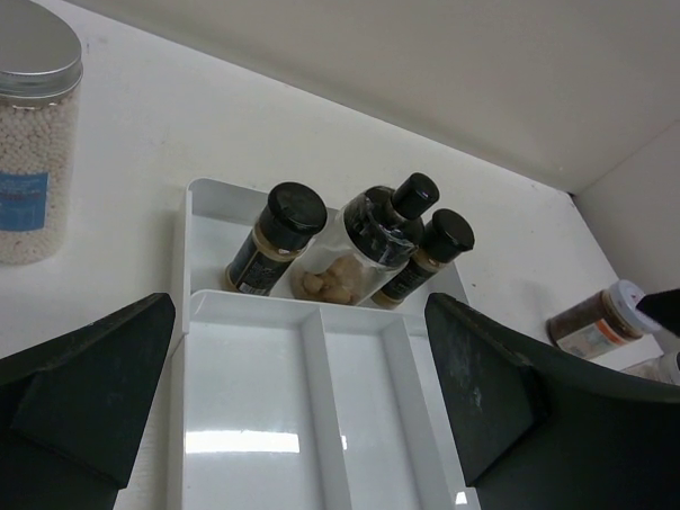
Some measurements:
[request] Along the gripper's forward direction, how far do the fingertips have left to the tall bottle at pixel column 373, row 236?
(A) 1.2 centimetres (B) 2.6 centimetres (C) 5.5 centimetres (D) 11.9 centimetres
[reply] (D)
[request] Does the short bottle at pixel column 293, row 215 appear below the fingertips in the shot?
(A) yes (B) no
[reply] (B)
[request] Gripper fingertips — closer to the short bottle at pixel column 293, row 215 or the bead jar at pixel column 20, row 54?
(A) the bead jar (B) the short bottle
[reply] (B)
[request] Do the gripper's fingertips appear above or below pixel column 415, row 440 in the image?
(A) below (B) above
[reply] (B)
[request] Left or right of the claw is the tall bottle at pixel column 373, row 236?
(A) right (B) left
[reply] (A)
